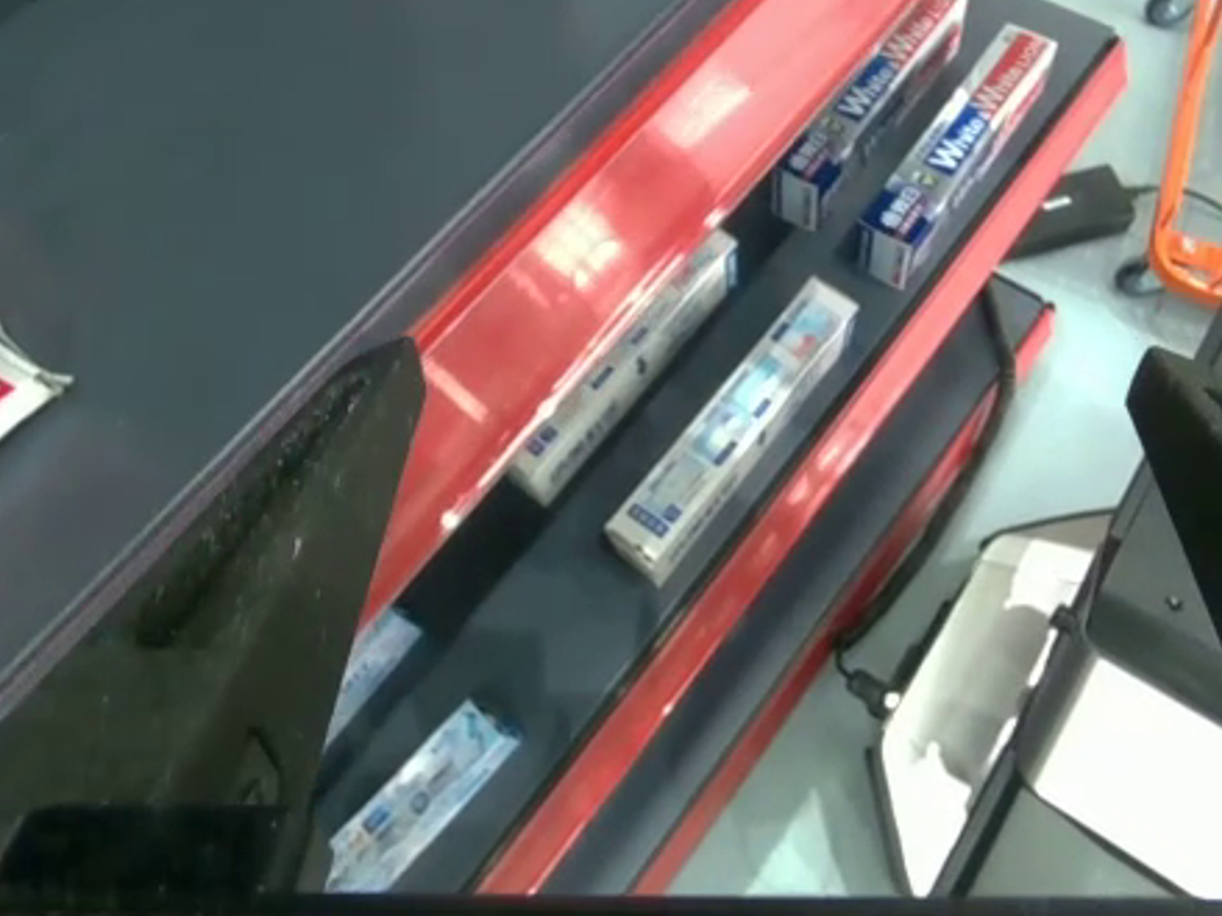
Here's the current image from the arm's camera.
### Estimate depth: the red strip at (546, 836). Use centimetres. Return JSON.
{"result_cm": 56.8}

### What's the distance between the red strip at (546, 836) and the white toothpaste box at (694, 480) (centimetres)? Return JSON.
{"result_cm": 24.2}

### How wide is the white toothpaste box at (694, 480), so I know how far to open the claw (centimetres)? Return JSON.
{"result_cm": 4.6}

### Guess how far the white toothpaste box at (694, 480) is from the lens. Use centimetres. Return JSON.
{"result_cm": 58.8}

